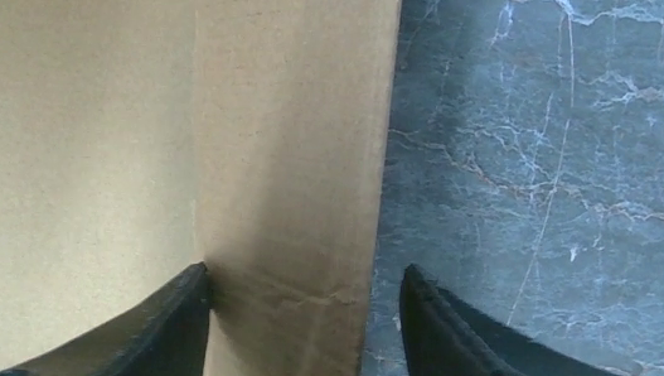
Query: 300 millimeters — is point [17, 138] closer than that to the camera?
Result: yes
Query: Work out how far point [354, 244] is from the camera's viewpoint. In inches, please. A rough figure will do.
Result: 5 inches
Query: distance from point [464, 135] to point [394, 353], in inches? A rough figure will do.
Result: 3 inches
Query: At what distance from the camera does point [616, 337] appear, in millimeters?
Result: 170 millimeters
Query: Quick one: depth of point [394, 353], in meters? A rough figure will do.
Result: 0.17 meters
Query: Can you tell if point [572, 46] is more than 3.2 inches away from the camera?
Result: yes
